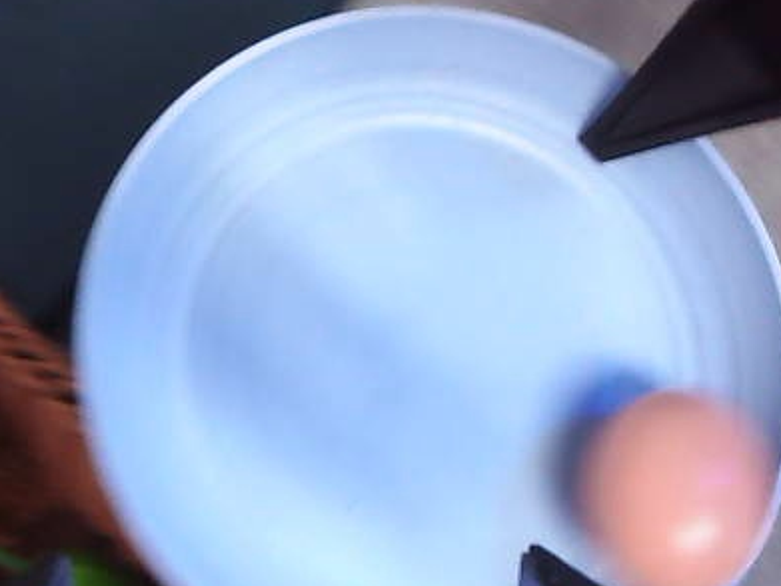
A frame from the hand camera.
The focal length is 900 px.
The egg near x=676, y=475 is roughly 0.050 m across.
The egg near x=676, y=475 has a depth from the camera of 0.227 m.
